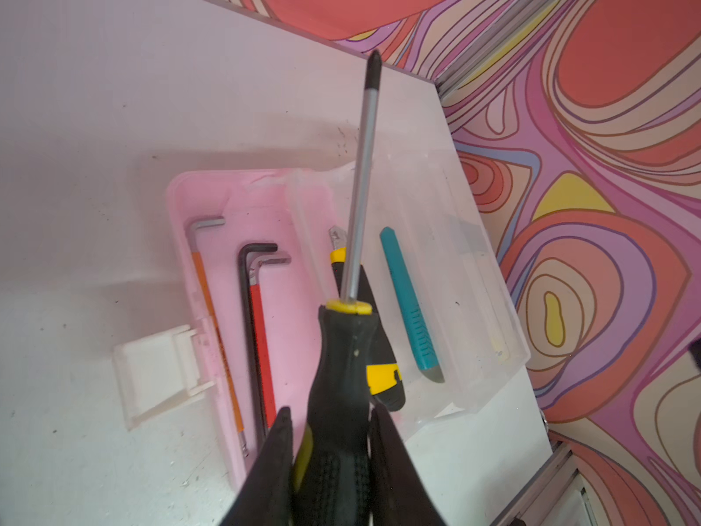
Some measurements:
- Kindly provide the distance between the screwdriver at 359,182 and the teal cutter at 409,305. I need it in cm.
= 23
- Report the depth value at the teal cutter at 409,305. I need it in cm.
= 31
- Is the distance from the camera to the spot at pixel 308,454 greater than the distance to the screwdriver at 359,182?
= no
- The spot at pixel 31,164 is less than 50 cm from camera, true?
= yes
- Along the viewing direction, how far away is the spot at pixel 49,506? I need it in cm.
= 18
